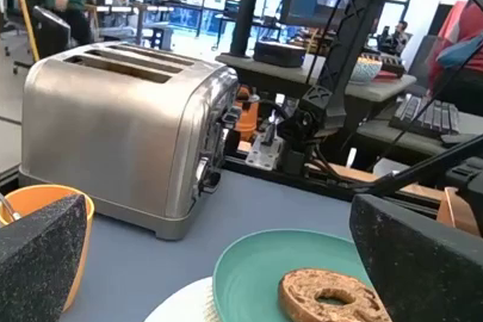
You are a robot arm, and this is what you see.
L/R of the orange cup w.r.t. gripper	left
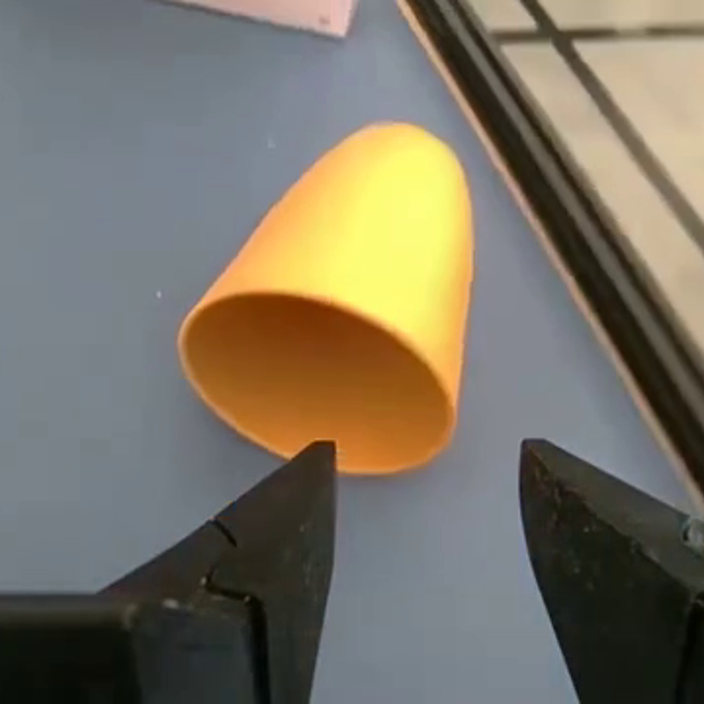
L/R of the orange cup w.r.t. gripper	left
